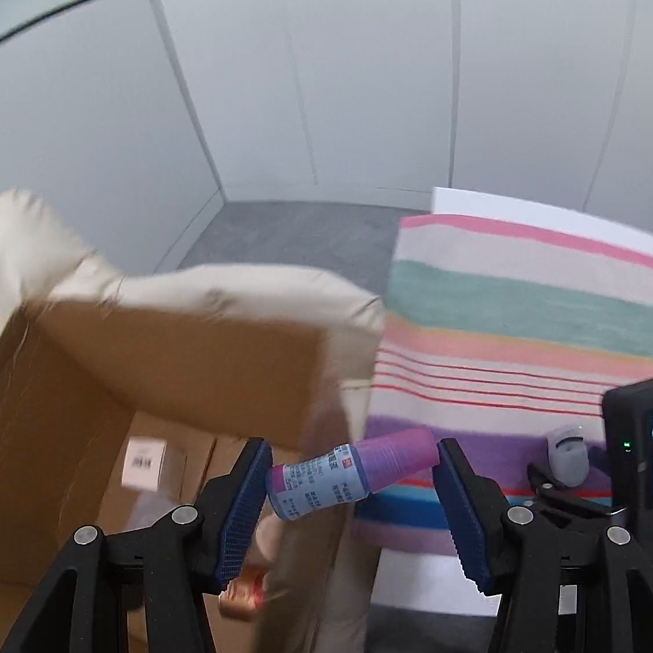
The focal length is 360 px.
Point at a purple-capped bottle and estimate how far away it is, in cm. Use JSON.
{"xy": [349, 475], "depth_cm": 10.7}
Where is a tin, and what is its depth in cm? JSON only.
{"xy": [244, 596], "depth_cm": 26.5}
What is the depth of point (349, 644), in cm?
25.9
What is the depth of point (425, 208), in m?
1.145
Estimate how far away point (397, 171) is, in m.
1.042
